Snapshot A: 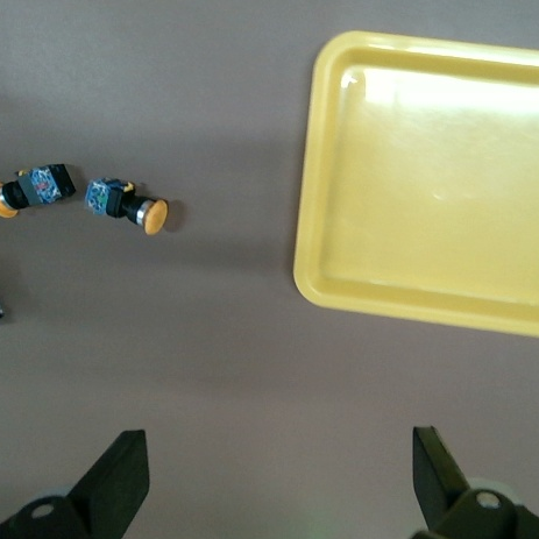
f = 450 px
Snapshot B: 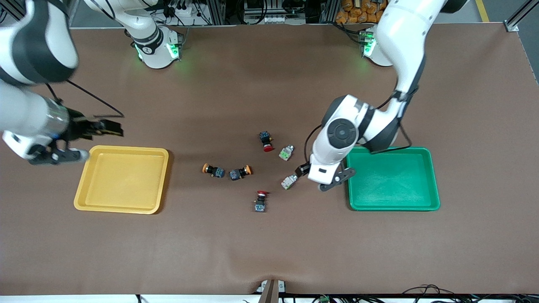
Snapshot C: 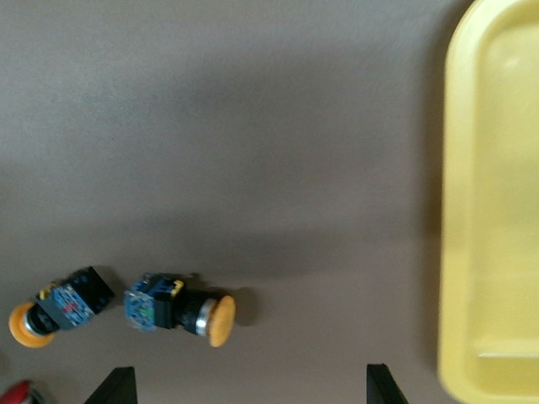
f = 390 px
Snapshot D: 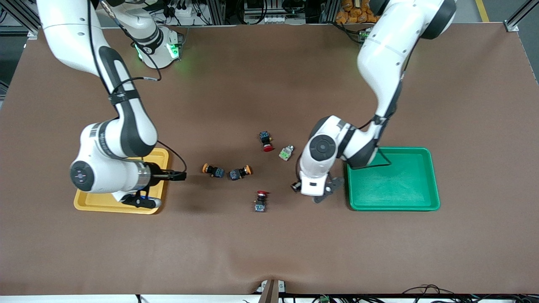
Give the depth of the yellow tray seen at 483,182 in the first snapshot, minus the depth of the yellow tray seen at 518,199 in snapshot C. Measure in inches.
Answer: 8.3 in.
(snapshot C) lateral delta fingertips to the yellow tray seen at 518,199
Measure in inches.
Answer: Right 6.1 in.
